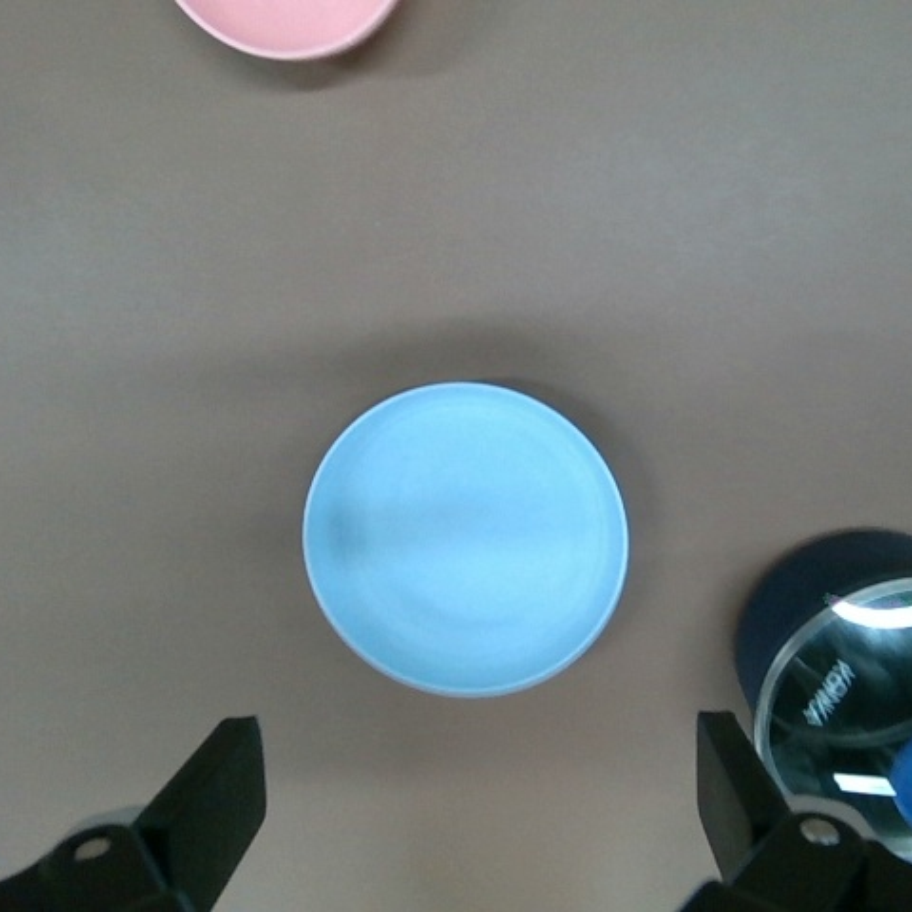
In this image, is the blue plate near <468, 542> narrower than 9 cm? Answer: no
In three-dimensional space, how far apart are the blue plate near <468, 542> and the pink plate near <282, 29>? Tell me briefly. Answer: ~31.6 cm
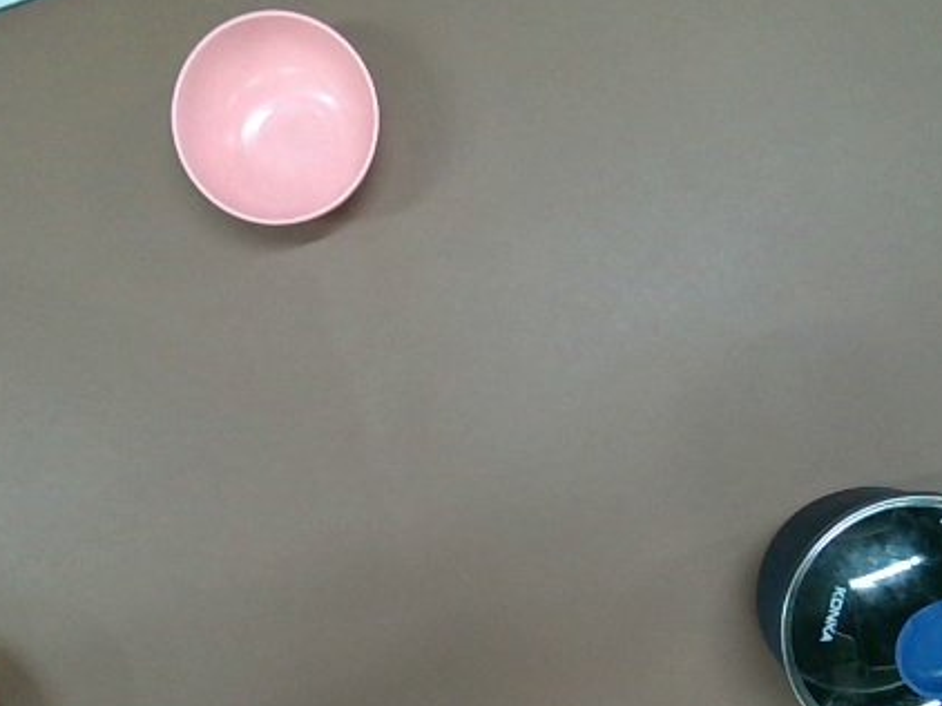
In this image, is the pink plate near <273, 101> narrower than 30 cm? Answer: yes
